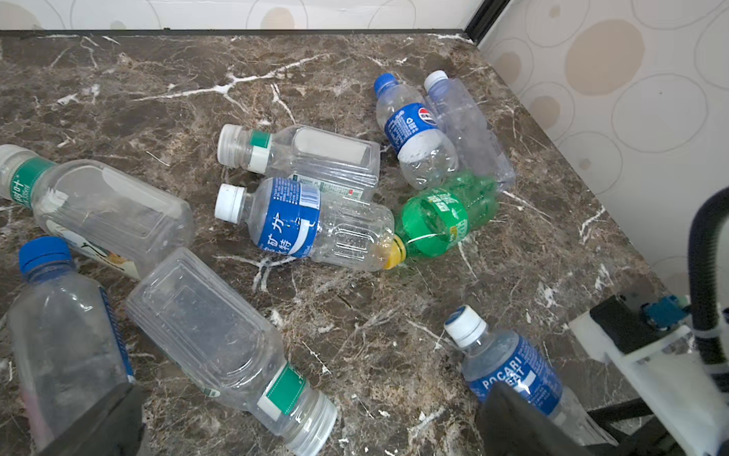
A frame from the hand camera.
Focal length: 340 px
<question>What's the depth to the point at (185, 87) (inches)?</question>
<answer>14.5</answer>
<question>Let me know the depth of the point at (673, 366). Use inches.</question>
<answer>9.6</answer>
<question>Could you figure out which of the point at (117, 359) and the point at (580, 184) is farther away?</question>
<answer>point at (580, 184)</answer>
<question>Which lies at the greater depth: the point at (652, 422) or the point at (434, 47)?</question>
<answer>point at (434, 47)</answer>
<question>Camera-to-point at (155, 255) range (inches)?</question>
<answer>9.2</answer>
